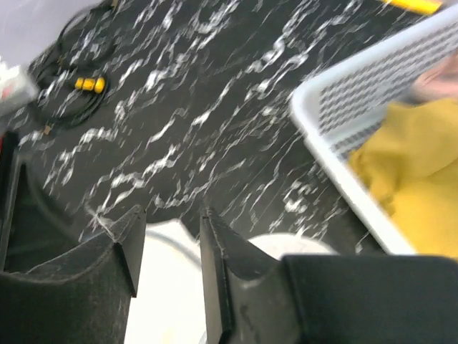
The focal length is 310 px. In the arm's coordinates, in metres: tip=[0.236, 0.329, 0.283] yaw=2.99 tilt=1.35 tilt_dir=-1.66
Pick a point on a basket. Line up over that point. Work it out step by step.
Basket: at (339, 100)
Spot straight below the gripper: (229, 283)
Error right in the picture ~ 0.157 m
Error up in the picture ~ 0.200 m
Picture right, in the arm's axes = (cos(yaw), sin(yaw)) = (cos(2.99), sin(2.99)) = (-0.989, 0.151)
Picture up, in the arm's axes = (-sin(yaw), cos(yaw)) = (-0.151, -0.989)
Move = error right * picture right + error up * picture up = 0.157 * (-0.989, 0.151) + 0.200 * (-0.151, -0.989) = (-0.185, -0.174) m
Target = tip + move = (0.236, 0.329) + (-0.185, -0.174) = (0.051, 0.155) m
Length of the move = sqrt((-0.185)**2 + (-0.174)**2) = 0.254 m
Lined up before moving (within 0.02 m)? 0.254 >= 0.02, so no
